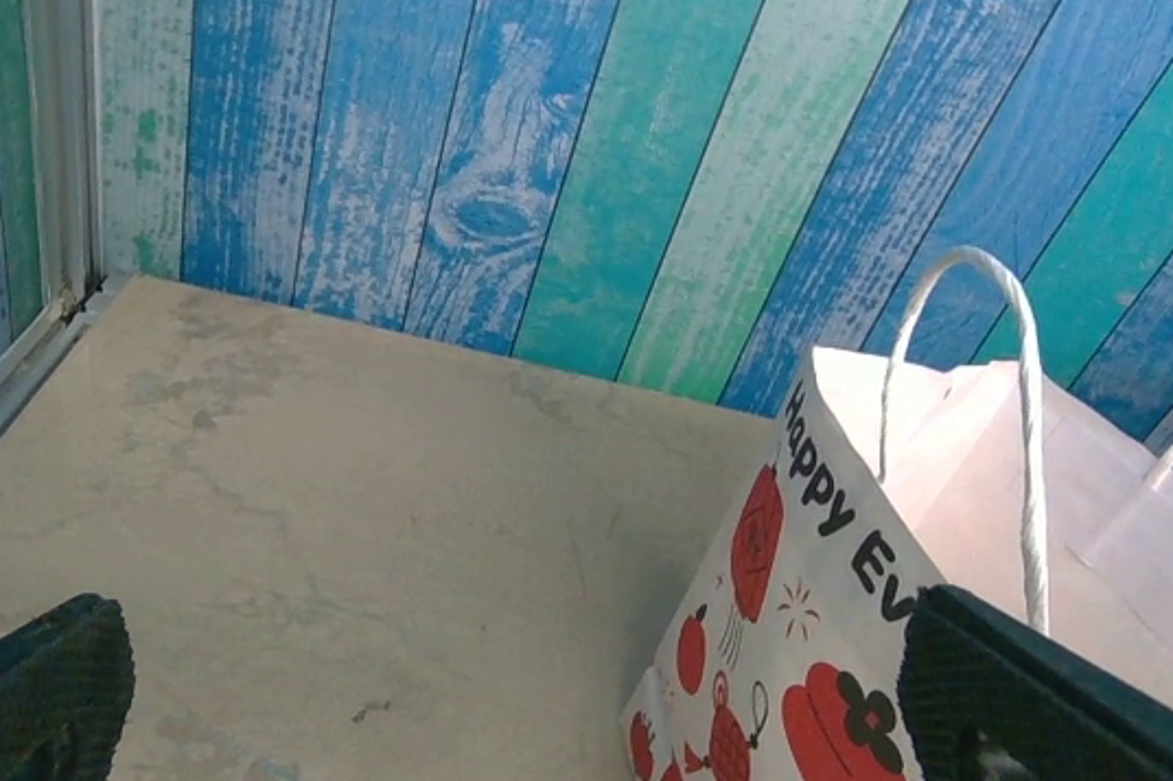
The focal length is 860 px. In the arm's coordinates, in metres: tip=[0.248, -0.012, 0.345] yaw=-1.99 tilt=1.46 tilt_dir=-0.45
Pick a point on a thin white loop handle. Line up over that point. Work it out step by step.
Thin white loop handle: at (1154, 475)
Going straight down, the gripper lands: below the image
Offset right in the image: about 0.259 m
Offset up in the image: about 0.170 m
Image right, in the arm's axes = (cos(yaw), sin(yaw)) = (cos(-1.99), sin(-1.99)) = (-0.407, -0.913)
Image up, in the arm's axes = (-sin(yaw), cos(yaw)) = (0.913, -0.407)
Move = offset right * image right + offset up * image up = 0.259 * (-0.407, -0.913) + 0.170 * (0.913, -0.407) = (0.050, -0.306) m
Target = tip + move = (0.248, -0.012) + (0.050, -0.306) = (0.298, -0.318) m
Length of the move = sqrt(0.050^2 + (-0.306)^2) = 0.310 m
Lined up already (within 0.02 m)? 0.310 >= 0.02, so no
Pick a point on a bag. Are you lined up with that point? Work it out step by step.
Bag: at (771, 749)
Going straight down, the gripper lands: below the image
Offset right in the image: about 0.137 m
Offset up in the image: about 0.109 m
Image right, in the arm's axes = (cos(yaw), sin(yaw)) = (cos(-1.99), sin(-1.99)) = (-0.407, -0.913)
Image up, in the arm's axes = (-sin(yaw), cos(yaw)) = (0.913, -0.407)
Move = offset right * image right + offset up * image up = 0.137 * (-0.407, -0.913) + 0.109 * (0.913, -0.407) = (0.044, -0.169) m
Target = tip + move = (0.248, -0.012) + (0.044, -0.169) = (0.292, -0.181) m
Length of the move = sqrt(0.044^2 + (-0.169)^2) = 0.175 m
Lined up (within 0.02 m)? 0.175 >= 0.02, so no
